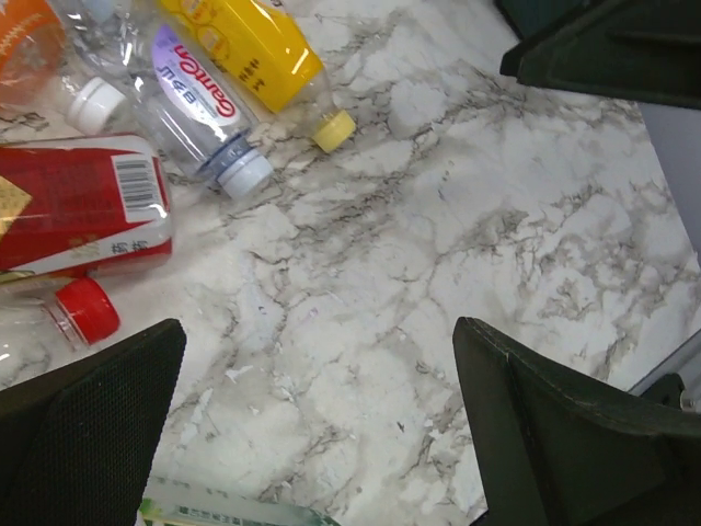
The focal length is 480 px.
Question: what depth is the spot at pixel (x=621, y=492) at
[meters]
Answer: 0.066

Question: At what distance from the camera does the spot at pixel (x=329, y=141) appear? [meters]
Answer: 0.336

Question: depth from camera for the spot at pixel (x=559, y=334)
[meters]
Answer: 0.456

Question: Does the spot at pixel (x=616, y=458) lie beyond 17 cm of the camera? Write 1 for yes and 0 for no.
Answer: 0

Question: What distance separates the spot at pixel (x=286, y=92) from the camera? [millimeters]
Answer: 312

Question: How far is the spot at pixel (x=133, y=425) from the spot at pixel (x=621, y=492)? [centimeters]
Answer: 9.9

